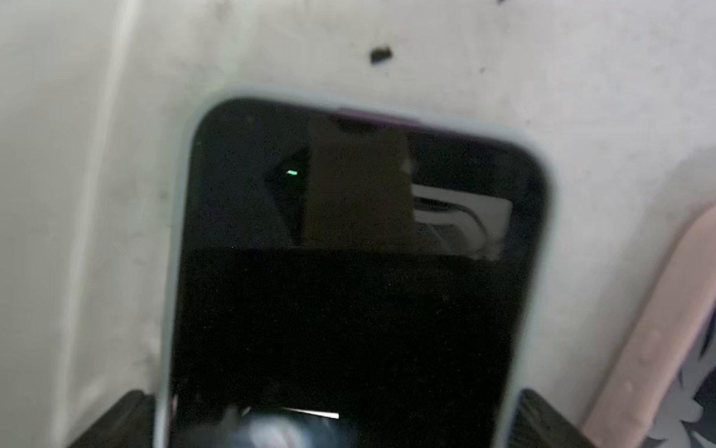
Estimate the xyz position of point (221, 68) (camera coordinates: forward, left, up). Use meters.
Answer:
(0.082, 0.029, 0.031)

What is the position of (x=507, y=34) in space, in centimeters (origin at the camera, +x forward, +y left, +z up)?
(7.8, -3.0, 3.5)

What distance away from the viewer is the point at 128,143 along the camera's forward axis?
87mm

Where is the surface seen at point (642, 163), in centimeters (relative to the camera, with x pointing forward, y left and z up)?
(8.4, -5.8, 1.2)

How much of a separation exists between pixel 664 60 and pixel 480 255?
0.166 ft

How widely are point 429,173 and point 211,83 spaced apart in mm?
50

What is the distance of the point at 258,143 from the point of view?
8.6 cm

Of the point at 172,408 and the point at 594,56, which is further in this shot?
the point at 172,408

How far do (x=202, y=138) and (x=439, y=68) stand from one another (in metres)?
0.05

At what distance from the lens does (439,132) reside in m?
0.08

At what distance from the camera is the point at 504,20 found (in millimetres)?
78

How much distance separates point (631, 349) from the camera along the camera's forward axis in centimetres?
9.5

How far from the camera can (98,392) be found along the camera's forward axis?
0.347 ft

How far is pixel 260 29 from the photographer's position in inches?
3.16

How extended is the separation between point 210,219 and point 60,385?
0.06 meters

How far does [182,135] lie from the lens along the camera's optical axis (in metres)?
0.09

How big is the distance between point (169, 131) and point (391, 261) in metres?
0.06

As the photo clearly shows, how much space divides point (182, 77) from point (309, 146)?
0.03 m

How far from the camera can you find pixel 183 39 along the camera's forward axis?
8.1 centimetres
